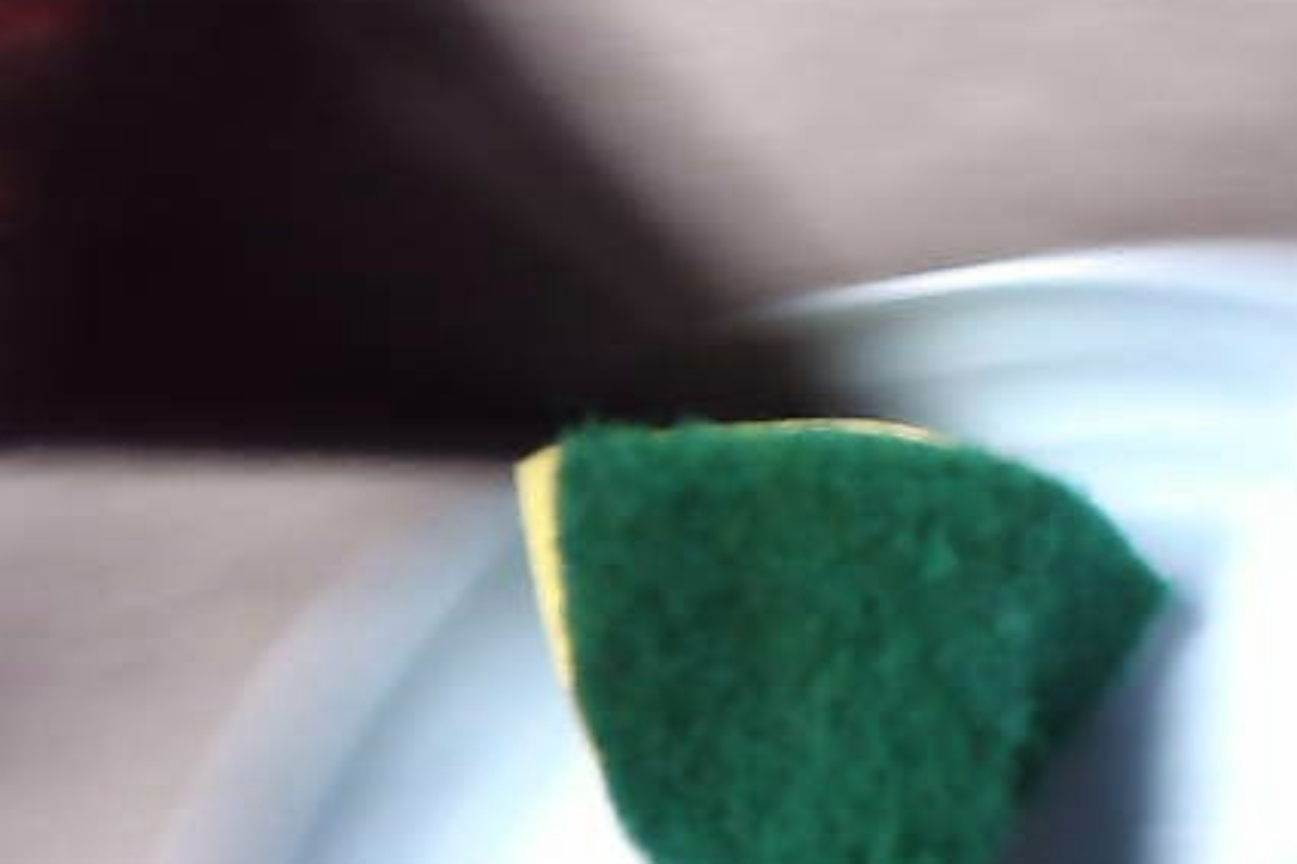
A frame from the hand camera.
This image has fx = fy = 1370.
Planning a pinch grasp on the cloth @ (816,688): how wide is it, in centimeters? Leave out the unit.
5.3

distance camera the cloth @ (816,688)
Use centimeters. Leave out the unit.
11.8

